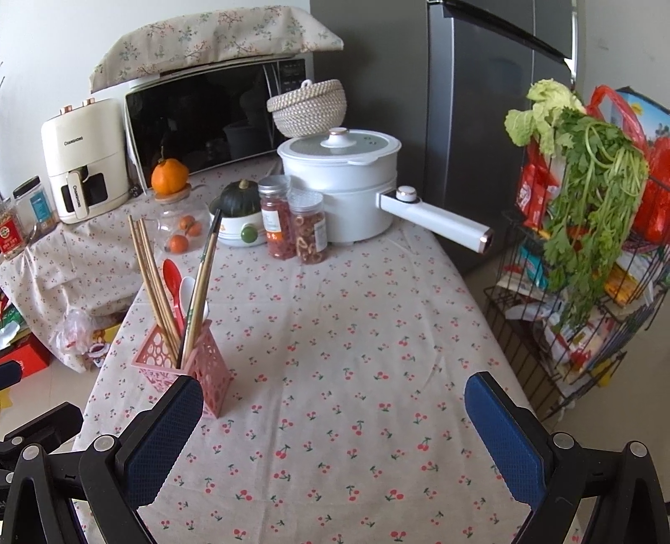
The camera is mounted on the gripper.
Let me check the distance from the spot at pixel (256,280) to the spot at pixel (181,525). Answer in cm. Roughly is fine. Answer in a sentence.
The segment joining the spot at pixel (256,280) and the spot at pixel (181,525) has a length of 41 cm.
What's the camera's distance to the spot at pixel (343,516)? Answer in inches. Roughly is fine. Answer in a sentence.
The range from the camera to the spot at pixel (343,516) is 9 in.
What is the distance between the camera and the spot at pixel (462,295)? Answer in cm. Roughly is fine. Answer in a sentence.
The spot at pixel (462,295) lies at roughly 48 cm from the camera.
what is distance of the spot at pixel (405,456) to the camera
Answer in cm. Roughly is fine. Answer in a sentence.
From the lens, the spot at pixel (405,456) is about 28 cm away.
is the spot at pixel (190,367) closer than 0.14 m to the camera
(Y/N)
N
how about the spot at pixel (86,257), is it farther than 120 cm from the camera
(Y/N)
N
